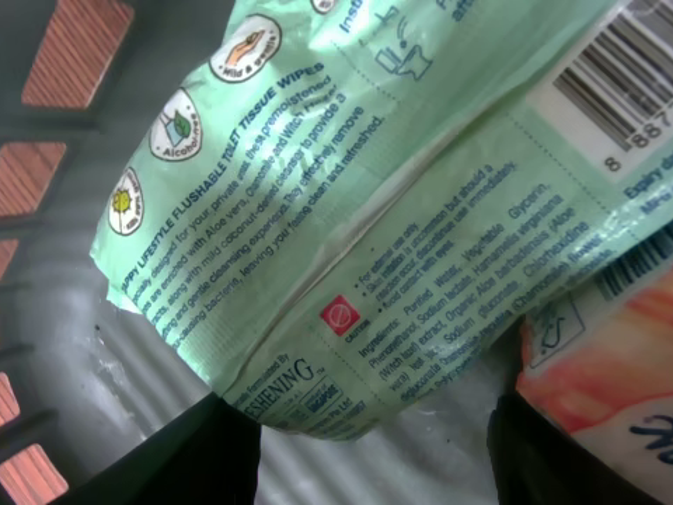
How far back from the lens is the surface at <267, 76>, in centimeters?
I'd say 6.5 cm.
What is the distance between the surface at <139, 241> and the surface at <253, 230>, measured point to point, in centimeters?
The distance is about 2.0 cm.
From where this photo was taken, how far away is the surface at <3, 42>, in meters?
Depth: 0.080 m.
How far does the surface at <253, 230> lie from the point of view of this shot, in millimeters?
69 mm from the camera.
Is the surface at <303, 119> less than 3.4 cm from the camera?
No.
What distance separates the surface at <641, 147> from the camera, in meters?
Depth: 0.052 m.
